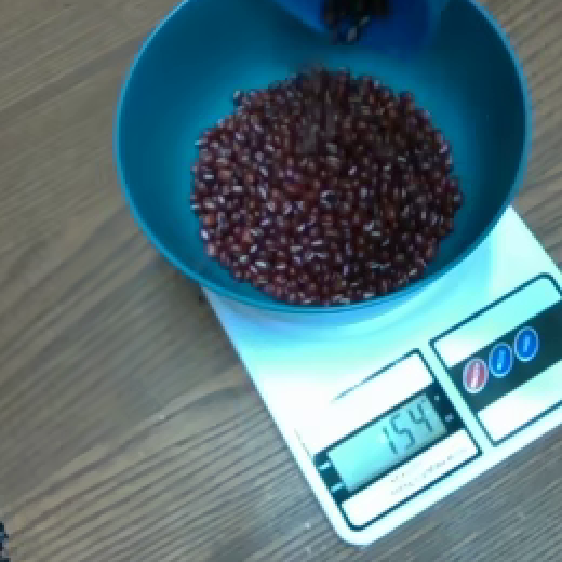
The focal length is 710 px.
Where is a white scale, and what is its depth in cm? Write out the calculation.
Pixel: (416, 387)
Endpoints: (277, 424), (556, 267)
Apparent size = sqrt((556 - 277)**2 + (424 - 267)**2) = 320 px
Real size ~ 15.2 cm
Depth = focal length * real size / apparent size = 710 * 15.2 / 320 = 33.7 cm
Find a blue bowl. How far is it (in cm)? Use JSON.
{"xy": [230, 44], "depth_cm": 32.6}
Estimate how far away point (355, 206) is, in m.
0.312
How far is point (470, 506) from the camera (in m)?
0.321
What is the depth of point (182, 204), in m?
0.321
